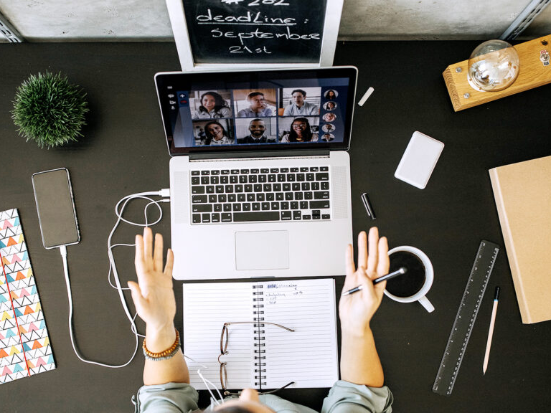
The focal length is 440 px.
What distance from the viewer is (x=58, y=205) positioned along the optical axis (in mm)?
1126

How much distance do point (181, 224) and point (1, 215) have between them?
0.48m

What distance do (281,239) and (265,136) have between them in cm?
26

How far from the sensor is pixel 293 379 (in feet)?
3.60

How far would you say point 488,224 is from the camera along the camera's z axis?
115 cm

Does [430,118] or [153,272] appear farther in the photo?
[430,118]

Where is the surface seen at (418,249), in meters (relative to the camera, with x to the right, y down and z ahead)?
(0.36, 0.11, 1.11)

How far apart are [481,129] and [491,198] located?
0.19m

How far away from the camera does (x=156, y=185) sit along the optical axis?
1144 millimetres

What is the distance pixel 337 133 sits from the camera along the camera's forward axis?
1.09 m

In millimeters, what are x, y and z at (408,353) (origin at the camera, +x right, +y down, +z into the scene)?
(337, 374, 1119)

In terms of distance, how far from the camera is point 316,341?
3.65 ft

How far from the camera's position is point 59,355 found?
43.2 inches

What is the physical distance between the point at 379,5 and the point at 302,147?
0.38 metres

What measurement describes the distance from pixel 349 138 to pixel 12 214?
89 cm

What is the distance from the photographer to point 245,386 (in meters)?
1.10

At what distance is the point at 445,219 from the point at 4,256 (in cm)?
115

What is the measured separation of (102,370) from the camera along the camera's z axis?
110cm

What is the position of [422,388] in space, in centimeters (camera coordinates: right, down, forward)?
(37, 46, 111)
